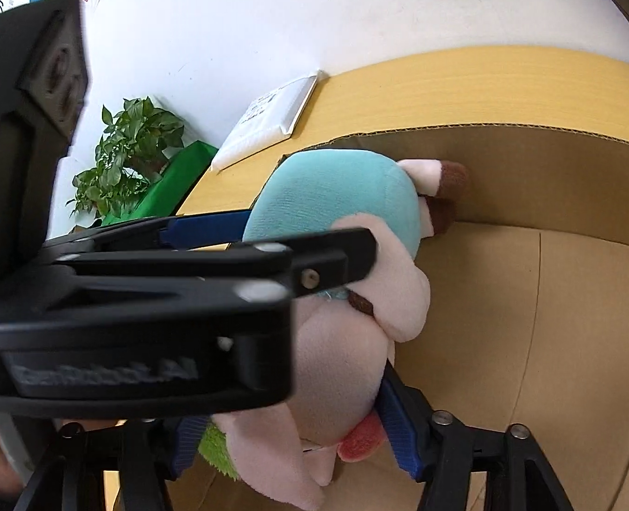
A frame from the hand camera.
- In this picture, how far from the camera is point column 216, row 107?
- 831 mm.
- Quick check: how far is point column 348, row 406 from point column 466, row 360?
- 81 mm.
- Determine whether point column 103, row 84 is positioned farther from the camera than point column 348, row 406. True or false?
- True.
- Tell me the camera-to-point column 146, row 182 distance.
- 911 mm.
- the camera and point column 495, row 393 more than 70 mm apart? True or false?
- True.
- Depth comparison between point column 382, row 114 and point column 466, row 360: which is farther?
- Point column 382, row 114.
